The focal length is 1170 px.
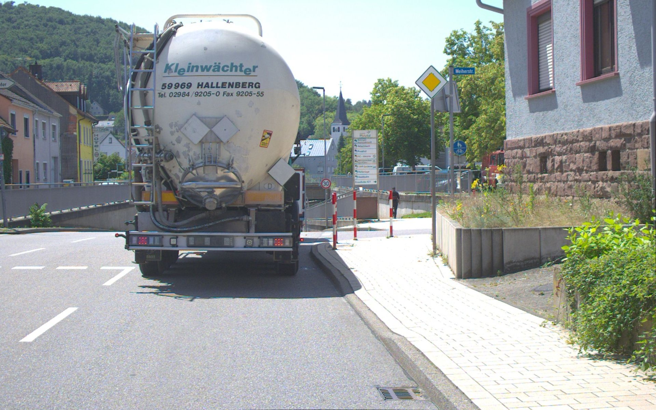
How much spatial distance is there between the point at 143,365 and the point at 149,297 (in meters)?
5.86

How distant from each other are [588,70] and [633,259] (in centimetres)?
1104

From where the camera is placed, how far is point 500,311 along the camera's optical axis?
40.4 ft

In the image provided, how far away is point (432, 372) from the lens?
8653 mm

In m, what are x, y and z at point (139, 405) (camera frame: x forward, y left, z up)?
(8.02, 1.27, -1.39)

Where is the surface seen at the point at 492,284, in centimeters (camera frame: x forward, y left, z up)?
(1513, -215, -107)

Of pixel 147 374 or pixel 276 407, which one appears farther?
pixel 147 374

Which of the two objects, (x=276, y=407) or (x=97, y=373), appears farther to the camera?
(x=97, y=373)

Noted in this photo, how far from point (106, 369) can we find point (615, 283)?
4.11 meters

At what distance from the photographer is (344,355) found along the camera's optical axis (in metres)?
10.4

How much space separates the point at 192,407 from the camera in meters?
7.97

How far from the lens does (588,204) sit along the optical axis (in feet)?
62.9

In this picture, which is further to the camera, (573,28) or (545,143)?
(545,143)

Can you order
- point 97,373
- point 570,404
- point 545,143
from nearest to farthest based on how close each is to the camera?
point 570,404 → point 97,373 → point 545,143

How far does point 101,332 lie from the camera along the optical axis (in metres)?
11.8

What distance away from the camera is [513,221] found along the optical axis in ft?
53.2

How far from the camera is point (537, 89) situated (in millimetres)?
22944

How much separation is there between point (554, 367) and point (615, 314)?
0.62m

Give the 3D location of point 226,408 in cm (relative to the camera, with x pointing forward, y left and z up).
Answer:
(792, 68, -139)

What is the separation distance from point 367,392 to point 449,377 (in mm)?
607

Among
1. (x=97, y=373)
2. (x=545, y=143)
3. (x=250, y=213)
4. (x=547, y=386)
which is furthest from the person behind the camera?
(x=545, y=143)

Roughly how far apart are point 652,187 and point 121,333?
7799mm

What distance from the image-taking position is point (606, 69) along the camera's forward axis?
1914 cm
